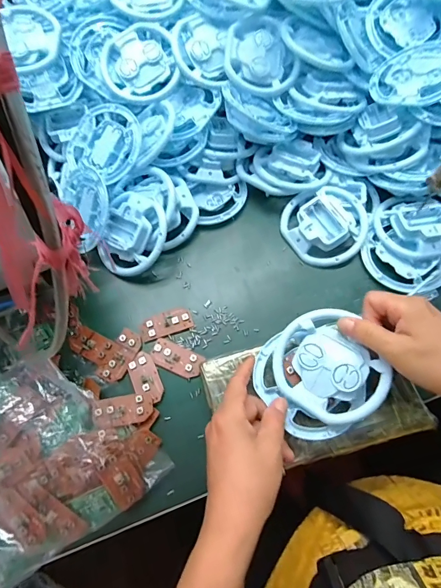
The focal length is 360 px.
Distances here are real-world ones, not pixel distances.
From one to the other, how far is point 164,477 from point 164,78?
0.480 m

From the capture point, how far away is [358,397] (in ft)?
1.136

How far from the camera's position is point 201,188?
0.495 m

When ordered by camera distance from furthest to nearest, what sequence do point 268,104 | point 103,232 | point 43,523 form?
point 268,104
point 103,232
point 43,523

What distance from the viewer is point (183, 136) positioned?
0.470 metres

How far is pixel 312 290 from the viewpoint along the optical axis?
43.3cm

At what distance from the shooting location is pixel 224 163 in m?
0.480

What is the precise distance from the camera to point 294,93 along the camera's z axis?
0.463 m

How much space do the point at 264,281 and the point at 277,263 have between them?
0.030 metres

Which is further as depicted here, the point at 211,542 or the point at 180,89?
the point at 180,89

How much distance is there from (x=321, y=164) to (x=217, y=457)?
0.389m

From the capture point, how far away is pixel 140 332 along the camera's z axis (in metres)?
0.417

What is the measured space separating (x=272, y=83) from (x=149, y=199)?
221mm

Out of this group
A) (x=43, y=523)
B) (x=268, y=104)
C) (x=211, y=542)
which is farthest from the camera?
(x=268, y=104)

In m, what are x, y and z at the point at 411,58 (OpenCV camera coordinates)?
(0.232, -0.286, 0.435)

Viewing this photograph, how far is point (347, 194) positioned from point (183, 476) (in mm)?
378

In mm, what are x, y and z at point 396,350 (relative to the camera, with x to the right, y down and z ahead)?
(148, 47, 300)

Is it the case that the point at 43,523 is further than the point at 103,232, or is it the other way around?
the point at 103,232

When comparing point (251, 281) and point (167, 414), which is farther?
point (251, 281)

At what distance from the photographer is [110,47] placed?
46.4 cm

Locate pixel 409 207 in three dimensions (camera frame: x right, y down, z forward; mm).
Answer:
(231, -106, 438)

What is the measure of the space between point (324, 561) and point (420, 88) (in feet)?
1.629

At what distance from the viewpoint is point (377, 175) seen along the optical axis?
45.8 cm
